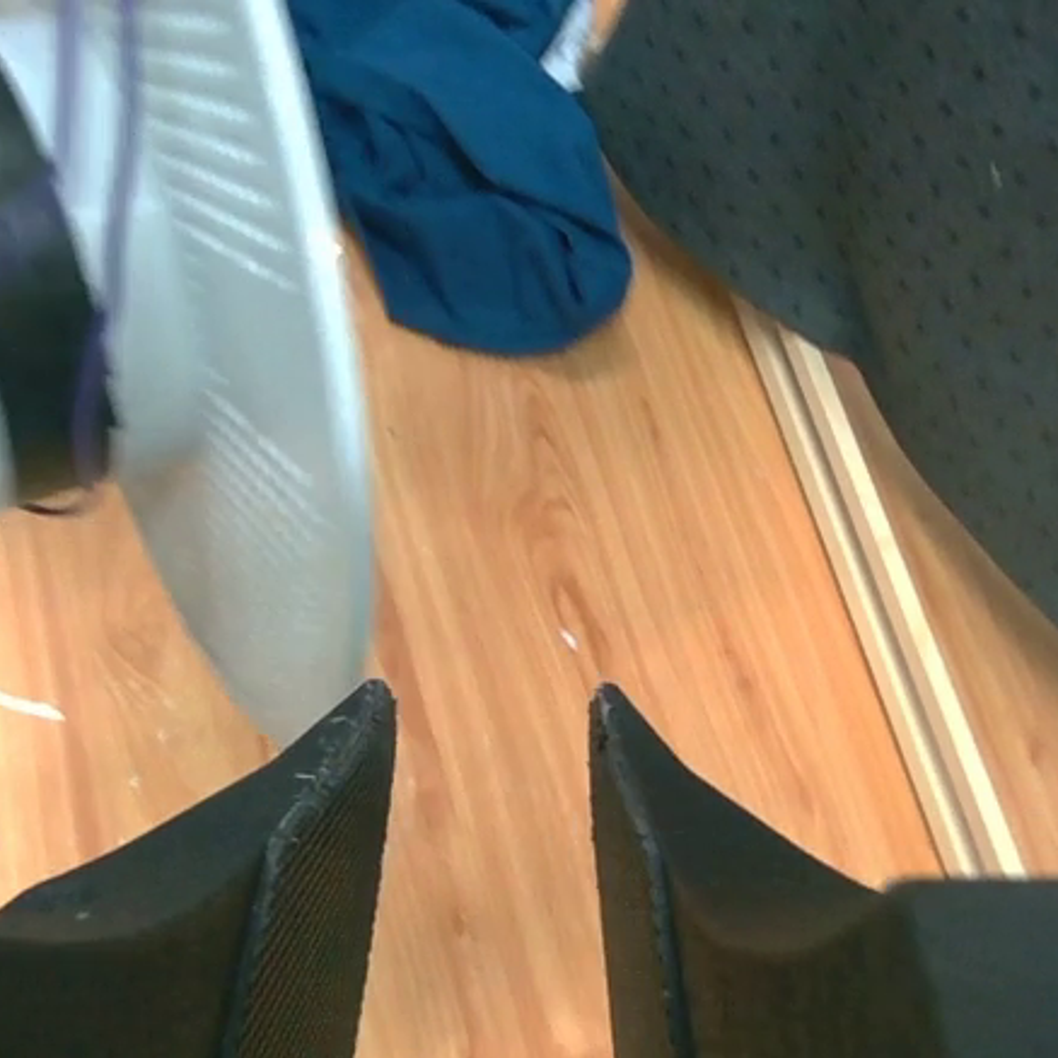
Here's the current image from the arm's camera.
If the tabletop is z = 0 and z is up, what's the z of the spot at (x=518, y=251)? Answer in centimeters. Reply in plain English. Its height is 4.4 cm.
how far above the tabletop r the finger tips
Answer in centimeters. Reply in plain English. The tips are 31.0 cm up.
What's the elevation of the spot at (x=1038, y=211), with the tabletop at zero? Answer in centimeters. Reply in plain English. Its height is 20.4 cm.
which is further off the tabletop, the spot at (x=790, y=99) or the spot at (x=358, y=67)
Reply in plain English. It's the spot at (x=790, y=99).
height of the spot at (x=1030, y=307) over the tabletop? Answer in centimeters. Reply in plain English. It's 16.5 cm up.
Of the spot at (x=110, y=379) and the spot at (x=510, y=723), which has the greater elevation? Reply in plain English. The spot at (x=110, y=379) is higher.
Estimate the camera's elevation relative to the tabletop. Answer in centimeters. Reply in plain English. It's 44.9 cm up.
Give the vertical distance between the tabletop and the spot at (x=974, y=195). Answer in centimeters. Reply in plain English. It's 19.2 cm up.
